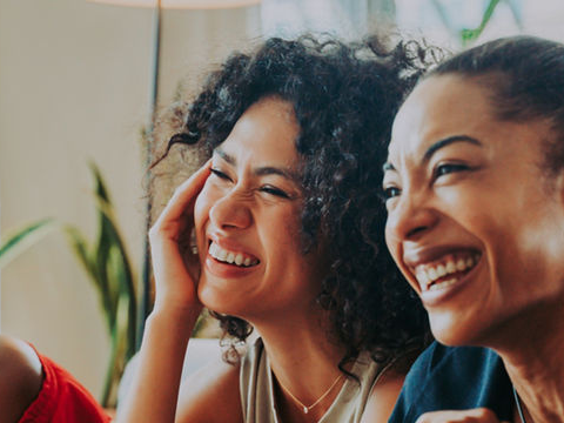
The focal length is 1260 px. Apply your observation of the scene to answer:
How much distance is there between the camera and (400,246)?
1.04 m

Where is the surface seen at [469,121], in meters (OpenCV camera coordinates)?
(0.15, -0.07, 1.01)

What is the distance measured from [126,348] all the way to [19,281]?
1.32 ft

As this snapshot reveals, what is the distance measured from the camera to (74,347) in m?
3.76

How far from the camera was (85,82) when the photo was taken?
3.66m

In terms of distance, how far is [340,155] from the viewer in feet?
4.43

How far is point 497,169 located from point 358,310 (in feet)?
1.45

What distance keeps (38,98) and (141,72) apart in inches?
17.3

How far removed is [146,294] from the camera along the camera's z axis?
10.7 ft

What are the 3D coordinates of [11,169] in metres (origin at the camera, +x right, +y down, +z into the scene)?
(-0.75, -0.12, 3.44)

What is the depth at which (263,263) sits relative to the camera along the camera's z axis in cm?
137

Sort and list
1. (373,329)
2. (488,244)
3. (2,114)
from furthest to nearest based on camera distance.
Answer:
(2,114)
(373,329)
(488,244)

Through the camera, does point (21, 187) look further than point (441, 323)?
Yes

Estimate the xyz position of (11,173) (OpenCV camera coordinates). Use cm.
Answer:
(-75, -11, 345)

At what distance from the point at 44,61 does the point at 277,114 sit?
87.8 inches

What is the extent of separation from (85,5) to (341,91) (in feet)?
7.79

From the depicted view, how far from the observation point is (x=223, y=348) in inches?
69.8

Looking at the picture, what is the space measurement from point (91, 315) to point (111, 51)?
0.80 m

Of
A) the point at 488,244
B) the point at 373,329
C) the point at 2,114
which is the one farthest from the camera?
the point at 2,114

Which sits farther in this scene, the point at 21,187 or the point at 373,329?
the point at 21,187

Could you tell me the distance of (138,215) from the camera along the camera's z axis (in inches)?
149

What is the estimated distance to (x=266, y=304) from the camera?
1382mm
